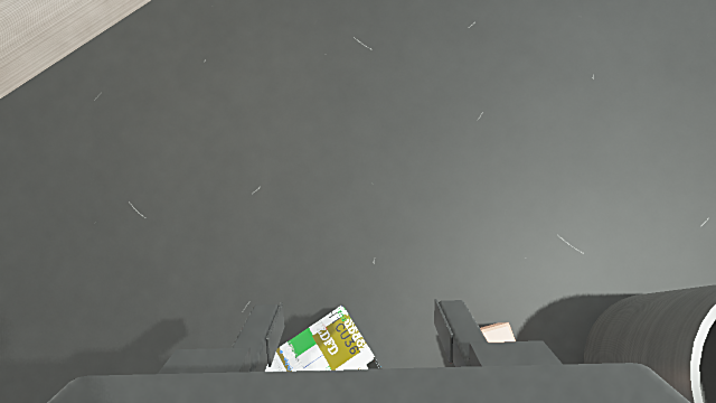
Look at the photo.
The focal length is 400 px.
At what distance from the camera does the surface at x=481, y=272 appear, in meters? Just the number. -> 0.249
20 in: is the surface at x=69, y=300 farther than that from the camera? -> no
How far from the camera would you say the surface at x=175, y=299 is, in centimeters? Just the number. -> 25.7
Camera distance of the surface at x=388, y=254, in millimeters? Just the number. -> 257
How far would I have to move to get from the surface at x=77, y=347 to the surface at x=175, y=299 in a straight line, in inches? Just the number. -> 2.6
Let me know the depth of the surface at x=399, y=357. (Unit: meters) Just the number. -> 0.238
